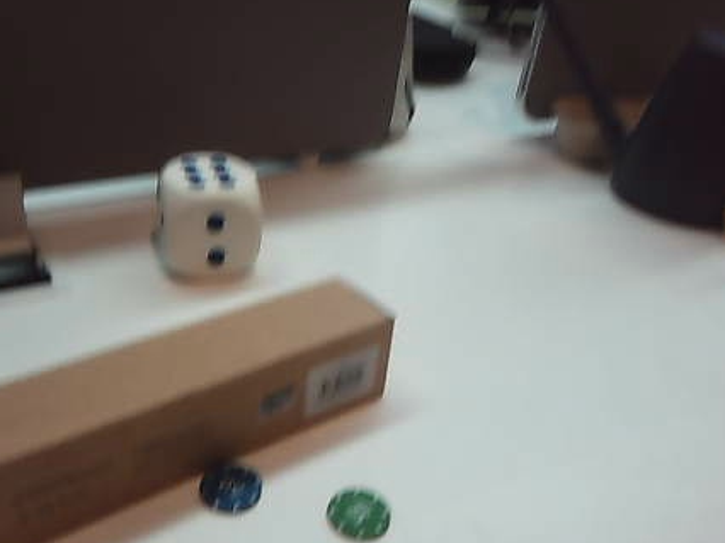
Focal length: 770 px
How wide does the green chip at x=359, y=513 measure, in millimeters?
~38 millimeters

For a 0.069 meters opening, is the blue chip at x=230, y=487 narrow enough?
yes

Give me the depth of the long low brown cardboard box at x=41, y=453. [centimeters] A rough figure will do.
~40 centimeters

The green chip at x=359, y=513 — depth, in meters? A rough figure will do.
~0.47 meters

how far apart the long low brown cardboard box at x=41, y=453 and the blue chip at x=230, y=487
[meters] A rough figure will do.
~0.12 meters

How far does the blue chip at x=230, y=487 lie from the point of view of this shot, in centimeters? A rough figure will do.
~47 centimeters

